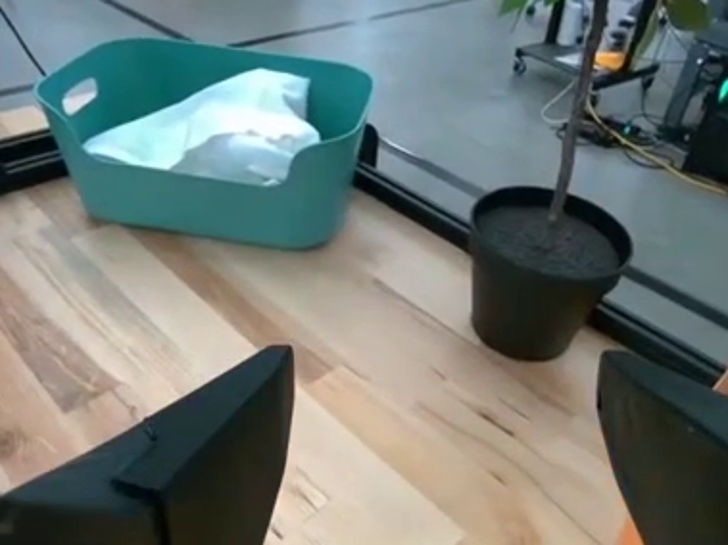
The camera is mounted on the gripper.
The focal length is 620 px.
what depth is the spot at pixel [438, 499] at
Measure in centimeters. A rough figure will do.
39 cm
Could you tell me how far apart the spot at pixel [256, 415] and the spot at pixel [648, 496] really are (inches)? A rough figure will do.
2 in
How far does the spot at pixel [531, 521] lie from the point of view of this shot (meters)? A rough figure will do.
0.38 m
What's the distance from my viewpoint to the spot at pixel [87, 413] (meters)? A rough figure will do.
0.42 m
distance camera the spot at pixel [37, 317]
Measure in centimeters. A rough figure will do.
48 cm
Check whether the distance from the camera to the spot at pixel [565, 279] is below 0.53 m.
yes
